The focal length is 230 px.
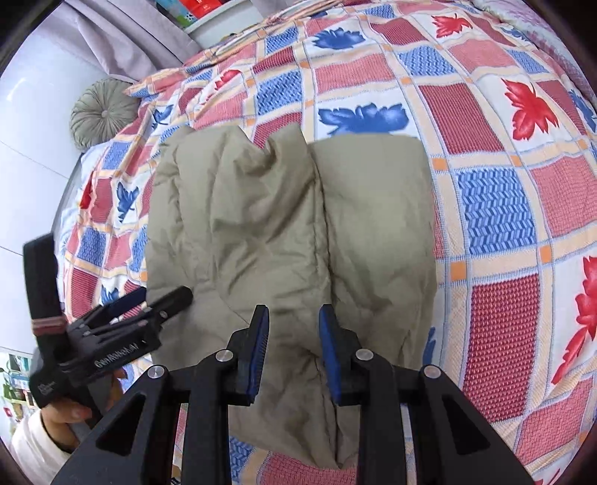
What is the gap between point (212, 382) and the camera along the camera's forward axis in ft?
0.205

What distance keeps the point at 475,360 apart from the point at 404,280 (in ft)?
0.475

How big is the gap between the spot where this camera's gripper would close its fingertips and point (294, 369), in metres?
0.035

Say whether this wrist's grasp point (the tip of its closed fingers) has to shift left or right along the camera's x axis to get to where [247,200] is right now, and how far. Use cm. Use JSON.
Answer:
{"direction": "left", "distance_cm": 3.1}

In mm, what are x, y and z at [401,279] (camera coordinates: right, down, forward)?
(59, 13, 114)

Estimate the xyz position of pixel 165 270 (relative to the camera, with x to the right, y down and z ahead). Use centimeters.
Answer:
(-12.2, 1.5, 19.7)

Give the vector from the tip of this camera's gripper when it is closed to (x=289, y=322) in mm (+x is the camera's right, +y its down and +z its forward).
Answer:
(-3, 4, 6)

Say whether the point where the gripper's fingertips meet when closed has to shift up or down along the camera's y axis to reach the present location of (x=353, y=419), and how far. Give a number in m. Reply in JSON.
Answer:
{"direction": "down", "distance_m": 0.060}

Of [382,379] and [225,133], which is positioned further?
[225,133]

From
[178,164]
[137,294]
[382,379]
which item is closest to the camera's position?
[382,379]

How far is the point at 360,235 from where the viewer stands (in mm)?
132

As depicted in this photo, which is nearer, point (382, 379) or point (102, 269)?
point (382, 379)

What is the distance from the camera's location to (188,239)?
180 millimetres

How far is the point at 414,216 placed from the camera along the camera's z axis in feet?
0.388

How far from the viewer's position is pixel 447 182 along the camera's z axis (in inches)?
8.02

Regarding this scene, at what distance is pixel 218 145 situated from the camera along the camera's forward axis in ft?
0.505

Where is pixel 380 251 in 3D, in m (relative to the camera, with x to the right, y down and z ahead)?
(0.049, -0.002, 0.123)

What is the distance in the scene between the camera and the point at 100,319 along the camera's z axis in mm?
164

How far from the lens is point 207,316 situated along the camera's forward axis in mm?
161

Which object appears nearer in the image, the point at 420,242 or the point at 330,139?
the point at 420,242

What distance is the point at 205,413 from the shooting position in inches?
1.95

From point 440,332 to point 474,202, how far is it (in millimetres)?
140

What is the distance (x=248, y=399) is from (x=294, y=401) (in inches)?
2.89

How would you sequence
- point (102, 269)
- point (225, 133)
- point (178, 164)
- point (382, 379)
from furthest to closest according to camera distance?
point (102, 269) → point (178, 164) → point (225, 133) → point (382, 379)

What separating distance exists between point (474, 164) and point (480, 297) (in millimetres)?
152

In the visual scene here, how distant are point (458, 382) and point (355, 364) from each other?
0.173 meters

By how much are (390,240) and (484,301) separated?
146 mm
